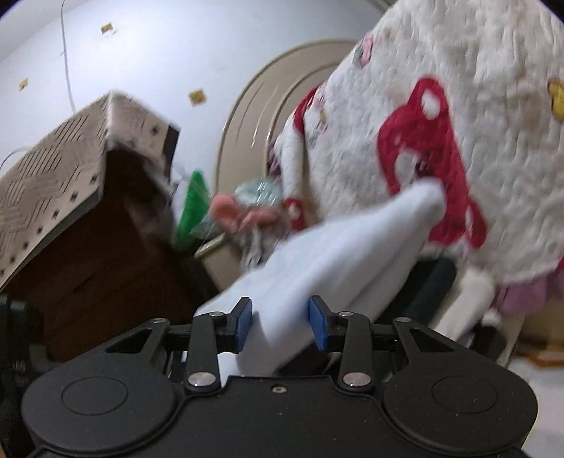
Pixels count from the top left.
### between the soft white cotton garment at column 328, row 261 and point column 297, row 59 which is further from camera
point column 297, row 59

### Find the distance between point column 158, row 130 and the camera. Give it in inches. Number only.
16.6

### camera-to-point column 240, row 59 minus camera-to-point column 367, row 189 in inches? Number only.
25.3

### What is the depth value of point column 369, row 169 in inches? Number only.
18.0

### Please determine how far apart the soft white cotton garment at column 328, row 261 and point column 154, row 216 are. Give it in inches. Number only.
23.2

### how far away is point column 473, row 336 from the camera in this shot
Give it in inches. Number only.
7.9

